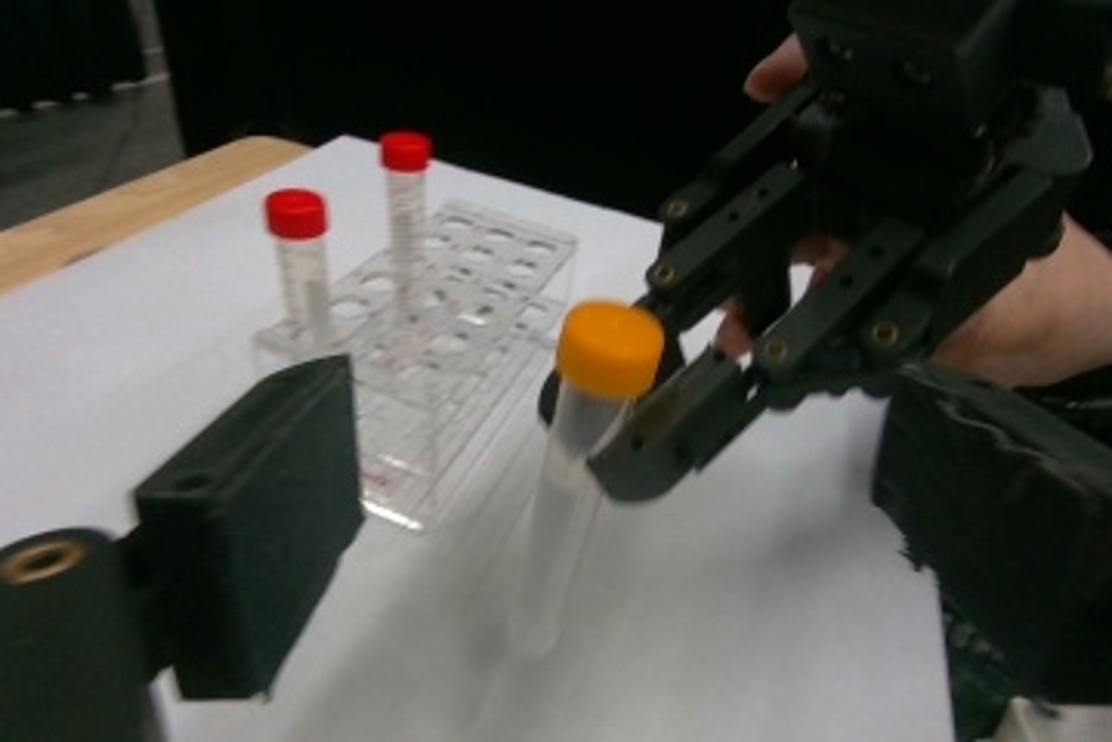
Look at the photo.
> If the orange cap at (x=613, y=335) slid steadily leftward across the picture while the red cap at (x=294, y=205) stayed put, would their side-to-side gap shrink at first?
yes
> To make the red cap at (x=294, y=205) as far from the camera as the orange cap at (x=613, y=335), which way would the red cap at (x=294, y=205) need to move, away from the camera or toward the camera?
toward the camera
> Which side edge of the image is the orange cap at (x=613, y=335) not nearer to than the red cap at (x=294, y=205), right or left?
left
